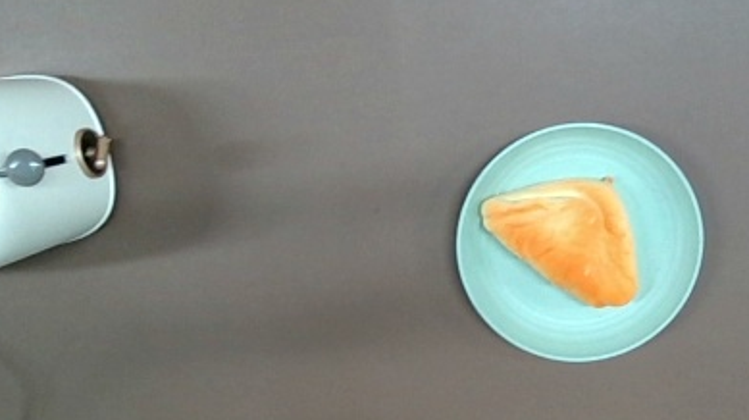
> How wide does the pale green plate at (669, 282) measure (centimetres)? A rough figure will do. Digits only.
20
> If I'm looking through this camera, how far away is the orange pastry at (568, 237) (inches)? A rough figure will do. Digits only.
23
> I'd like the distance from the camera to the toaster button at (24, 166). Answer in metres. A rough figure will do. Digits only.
0.48
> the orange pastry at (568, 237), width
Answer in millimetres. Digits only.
98
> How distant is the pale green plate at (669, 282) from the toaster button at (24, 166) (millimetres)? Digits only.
479
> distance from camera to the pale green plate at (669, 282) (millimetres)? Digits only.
615
